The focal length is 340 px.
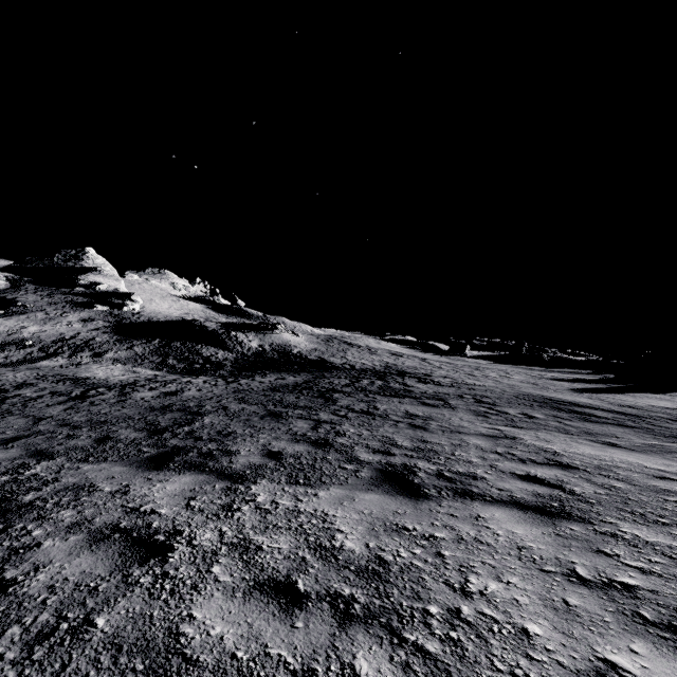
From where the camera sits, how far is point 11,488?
183 inches

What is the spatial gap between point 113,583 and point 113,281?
7594 cm

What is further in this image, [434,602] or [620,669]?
[434,602]

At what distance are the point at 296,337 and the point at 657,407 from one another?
37.5m

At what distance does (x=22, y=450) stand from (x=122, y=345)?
96.1 feet

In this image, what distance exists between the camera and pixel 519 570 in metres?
2.54

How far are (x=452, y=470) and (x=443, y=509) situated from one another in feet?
5.22

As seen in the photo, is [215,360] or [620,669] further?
[215,360]

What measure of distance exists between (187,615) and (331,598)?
874 millimetres

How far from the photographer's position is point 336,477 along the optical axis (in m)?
4.97

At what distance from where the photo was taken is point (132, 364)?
27.2 metres

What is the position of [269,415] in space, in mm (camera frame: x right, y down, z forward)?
(-2044, 2262, 9984)

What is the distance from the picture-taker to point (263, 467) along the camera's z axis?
5.51 meters

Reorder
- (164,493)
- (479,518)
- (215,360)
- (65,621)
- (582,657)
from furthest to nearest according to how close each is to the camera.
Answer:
(215,360), (164,493), (479,518), (65,621), (582,657)

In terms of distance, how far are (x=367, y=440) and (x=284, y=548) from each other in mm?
4373

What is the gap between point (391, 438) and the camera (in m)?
7.36

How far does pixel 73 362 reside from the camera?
83.1ft

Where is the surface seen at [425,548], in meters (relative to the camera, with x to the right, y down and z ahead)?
(0.74, 1.79, 2.89)

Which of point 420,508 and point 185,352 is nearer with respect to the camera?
point 420,508

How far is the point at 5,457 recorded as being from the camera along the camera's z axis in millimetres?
6160

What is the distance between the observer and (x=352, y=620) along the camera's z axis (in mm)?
1989

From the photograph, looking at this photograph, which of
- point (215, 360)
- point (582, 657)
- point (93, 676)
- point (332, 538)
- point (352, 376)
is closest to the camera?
point (93, 676)

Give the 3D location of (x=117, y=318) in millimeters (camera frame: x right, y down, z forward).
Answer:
(-30155, -2676, 46281)
